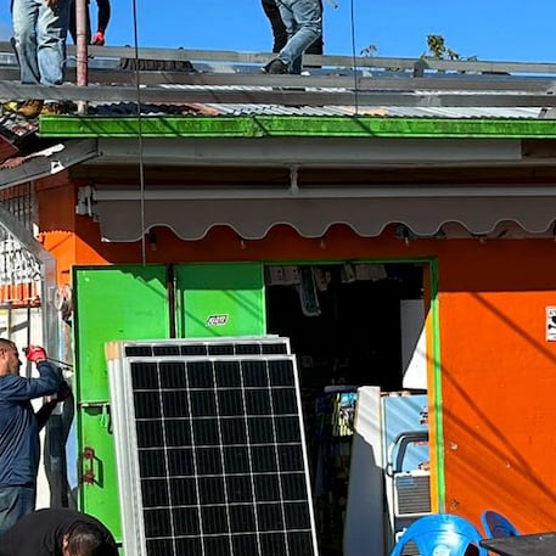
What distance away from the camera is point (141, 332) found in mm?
9008

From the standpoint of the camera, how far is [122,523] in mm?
8391

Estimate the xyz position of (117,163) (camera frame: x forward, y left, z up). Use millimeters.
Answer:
(8614, 950, 677)

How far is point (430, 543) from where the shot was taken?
943 centimetres

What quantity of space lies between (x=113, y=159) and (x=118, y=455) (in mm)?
1700

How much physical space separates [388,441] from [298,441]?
156cm

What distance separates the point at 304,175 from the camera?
9.47 m

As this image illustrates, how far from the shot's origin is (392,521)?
1000cm

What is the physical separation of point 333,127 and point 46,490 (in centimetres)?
293

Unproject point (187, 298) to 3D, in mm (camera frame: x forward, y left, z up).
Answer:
(9179, 566, -130)

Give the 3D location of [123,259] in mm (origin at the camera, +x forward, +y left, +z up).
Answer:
(8984, 953, 113)

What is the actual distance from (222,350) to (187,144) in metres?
1.25

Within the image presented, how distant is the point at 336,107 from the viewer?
33.0 ft

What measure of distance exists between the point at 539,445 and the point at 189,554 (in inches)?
119

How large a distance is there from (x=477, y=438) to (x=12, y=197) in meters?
3.53

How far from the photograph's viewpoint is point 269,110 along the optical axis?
1041 cm

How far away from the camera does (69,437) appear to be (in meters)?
8.89

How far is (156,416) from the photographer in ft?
27.5
